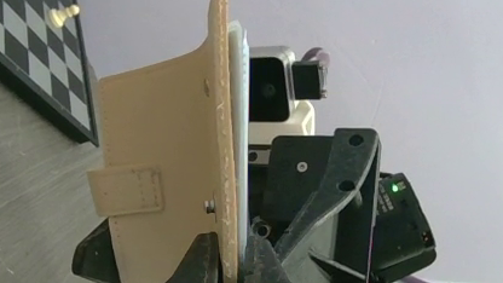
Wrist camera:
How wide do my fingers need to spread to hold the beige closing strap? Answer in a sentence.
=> To fit around the beige closing strap, the fingers should spread 0.7 in.
